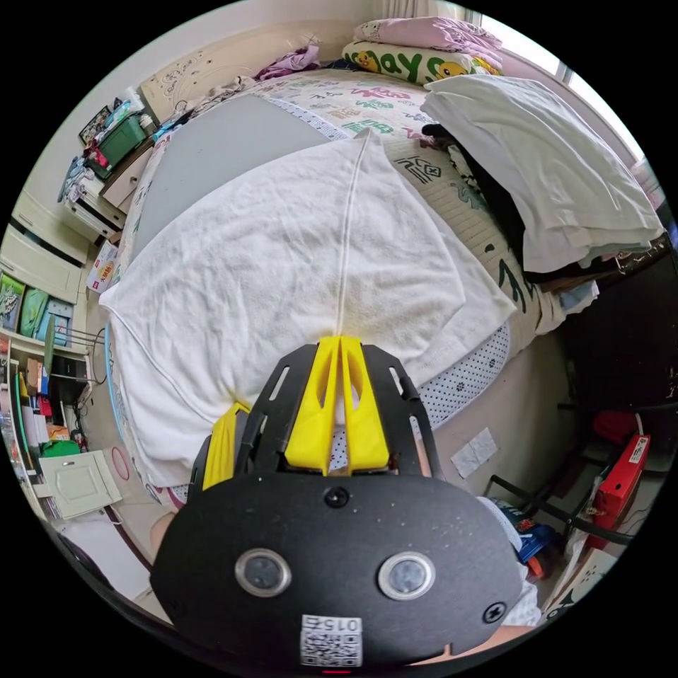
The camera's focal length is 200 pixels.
The spot at pixel (x=213, y=376) is at a depth of 196 millimetres.
The photo places the spot at pixel (x=478, y=207) at a depth of 256 millimetres.
Between the spot at pixel (x=352, y=218) and the spot at pixel (x=358, y=427), the one that lies farther from the camera is the spot at pixel (x=352, y=218).
Comparing the spot at pixel (x=296, y=284) and the spot at pixel (x=467, y=214), the smaller distance from the camera belongs to the spot at pixel (x=296, y=284).
The range from the camera to the spot at pixel (x=340, y=299) is 197 millimetres.
The straight-line distance between the spot at pixel (x=358, y=427) and the spot at pixel (x=340, y=299) is 148 millimetres.
The distance from the spot at pixel (x=478, y=207) to the spot at pixel (x=467, y=214) is 40 millimetres.
